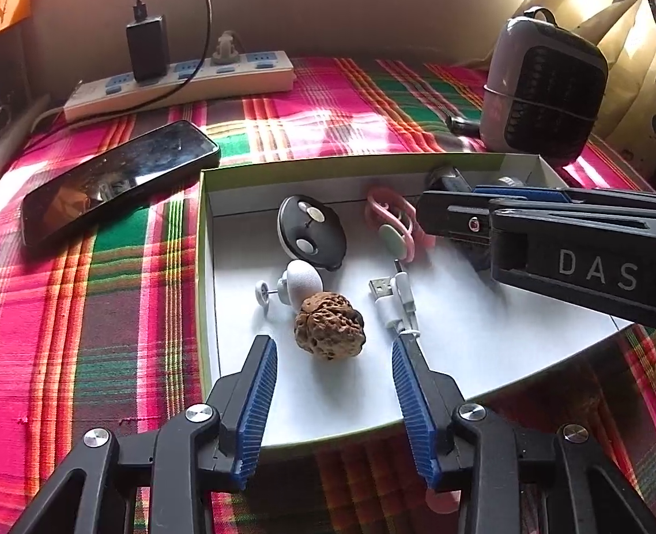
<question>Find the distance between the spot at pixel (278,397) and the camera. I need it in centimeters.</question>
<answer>Close to 14.3 centimeters.</answer>
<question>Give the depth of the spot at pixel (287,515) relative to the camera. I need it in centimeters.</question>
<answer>The spot at pixel (287,515) sits about 11.3 centimeters away.</answer>
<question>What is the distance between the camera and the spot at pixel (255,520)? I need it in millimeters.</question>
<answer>About 111 millimeters from the camera.</answer>
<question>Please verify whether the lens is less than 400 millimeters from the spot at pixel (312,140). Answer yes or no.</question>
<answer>Yes</answer>
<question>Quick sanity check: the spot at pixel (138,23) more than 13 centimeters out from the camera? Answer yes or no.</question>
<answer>Yes</answer>
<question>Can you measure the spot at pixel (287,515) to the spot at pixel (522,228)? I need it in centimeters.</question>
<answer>Around 12.9 centimeters, point to point.</answer>
